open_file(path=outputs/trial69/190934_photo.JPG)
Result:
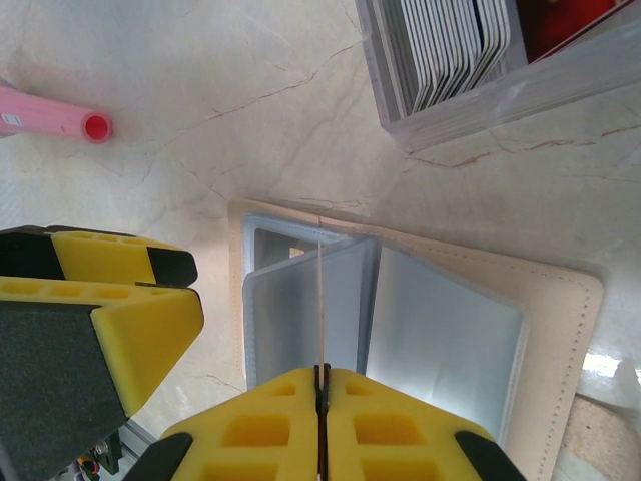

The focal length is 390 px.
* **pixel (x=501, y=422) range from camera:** 0.139 metres
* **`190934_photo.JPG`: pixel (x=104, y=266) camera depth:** 0.179 metres
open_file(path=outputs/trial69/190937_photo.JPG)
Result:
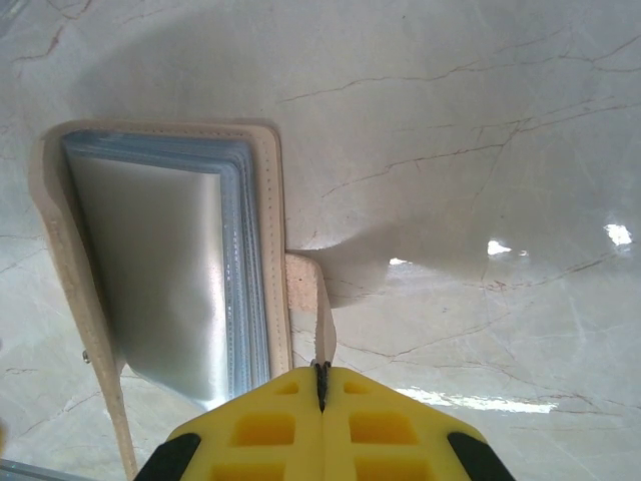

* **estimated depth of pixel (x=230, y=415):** 0.069 metres
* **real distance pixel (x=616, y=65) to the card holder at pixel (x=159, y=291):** 0.143 metres
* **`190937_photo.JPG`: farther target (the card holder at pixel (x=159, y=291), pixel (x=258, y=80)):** the card holder at pixel (x=159, y=291)
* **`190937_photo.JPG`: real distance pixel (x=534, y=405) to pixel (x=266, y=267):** 0.096 metres
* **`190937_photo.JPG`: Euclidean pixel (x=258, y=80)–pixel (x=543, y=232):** 0.086 metres
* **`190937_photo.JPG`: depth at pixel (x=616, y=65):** 0.082 metres
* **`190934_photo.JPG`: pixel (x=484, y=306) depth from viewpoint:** 0.135 metres
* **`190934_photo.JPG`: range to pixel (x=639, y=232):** 0.108 metres
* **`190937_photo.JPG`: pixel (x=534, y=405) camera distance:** 0.123 metres
